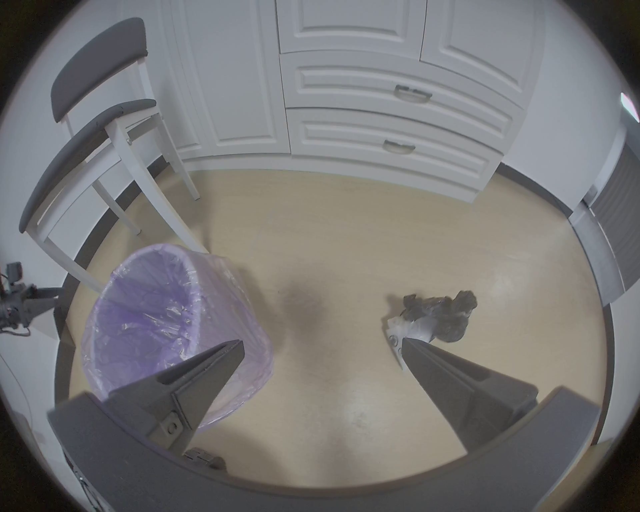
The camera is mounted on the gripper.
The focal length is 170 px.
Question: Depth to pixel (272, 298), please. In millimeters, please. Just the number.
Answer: 403

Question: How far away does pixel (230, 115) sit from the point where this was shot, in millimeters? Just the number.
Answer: 504

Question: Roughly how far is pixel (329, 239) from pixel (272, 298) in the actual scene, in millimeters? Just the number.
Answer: 227

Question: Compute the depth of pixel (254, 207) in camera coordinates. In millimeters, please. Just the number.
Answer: 582

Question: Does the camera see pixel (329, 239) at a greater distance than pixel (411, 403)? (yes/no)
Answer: yes

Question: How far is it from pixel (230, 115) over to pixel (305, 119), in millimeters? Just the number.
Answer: 307

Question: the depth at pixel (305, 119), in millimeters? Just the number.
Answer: 497

